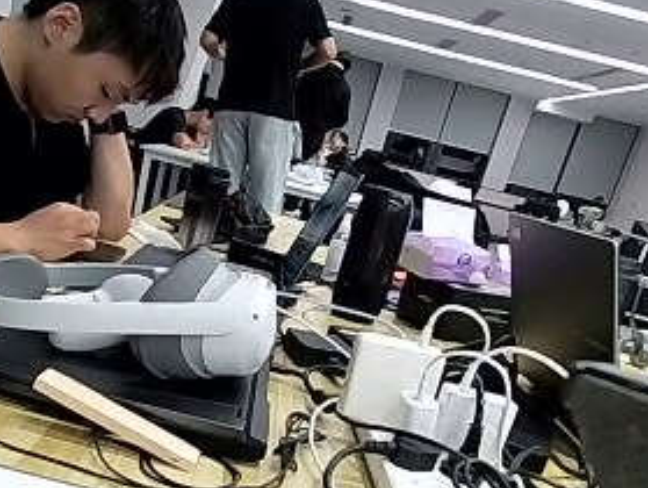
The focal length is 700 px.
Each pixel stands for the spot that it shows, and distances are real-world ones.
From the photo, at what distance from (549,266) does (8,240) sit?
2.249 feet

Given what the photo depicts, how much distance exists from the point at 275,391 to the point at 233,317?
173 millimetres

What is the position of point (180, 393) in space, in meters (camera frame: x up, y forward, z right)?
(-0.120, 0.550, -0.117)

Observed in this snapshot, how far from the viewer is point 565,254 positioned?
0.89 m

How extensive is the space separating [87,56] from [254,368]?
23.23 inches

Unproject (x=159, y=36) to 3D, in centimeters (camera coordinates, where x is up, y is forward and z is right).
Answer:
(27.9, 99.8, -22.7)

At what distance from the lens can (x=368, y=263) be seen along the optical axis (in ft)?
3.78

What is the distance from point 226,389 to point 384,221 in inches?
25.85

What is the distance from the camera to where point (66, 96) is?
1.00m

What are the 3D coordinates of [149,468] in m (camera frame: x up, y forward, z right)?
(-0.155, 0.463, -0.121)

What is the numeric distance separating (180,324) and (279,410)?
0.527 ft

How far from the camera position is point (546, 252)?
946 mm

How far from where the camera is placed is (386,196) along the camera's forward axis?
3.809ft

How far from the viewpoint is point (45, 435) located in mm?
463

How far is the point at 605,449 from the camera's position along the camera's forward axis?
8.3cm

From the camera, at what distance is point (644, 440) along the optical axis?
7.5 centimetres

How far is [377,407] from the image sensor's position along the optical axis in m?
0.59
